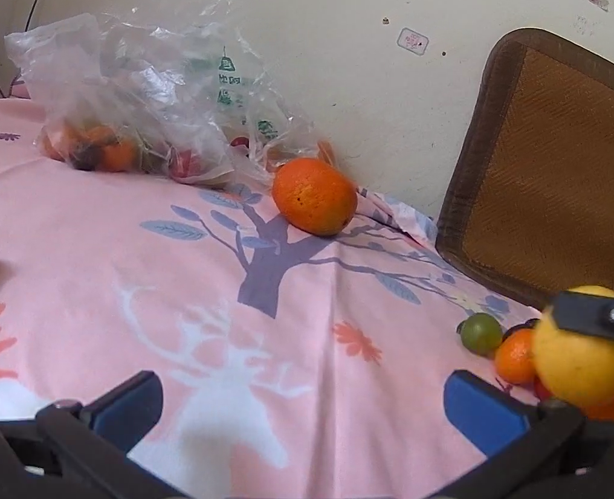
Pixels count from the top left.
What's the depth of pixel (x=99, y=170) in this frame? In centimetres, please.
Roughly 34.5 cm from the viewpoint.
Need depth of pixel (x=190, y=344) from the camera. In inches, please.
The depth is 7.9 in.
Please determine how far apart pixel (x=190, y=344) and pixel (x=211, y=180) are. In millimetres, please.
It's about 228 mm.
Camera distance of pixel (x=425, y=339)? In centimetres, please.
Somewhere near 28.8 cm.
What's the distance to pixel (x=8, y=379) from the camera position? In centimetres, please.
Pixel (x=8, y=379) sits about 14.0 cm away.
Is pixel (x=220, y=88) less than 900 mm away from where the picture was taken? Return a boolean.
True
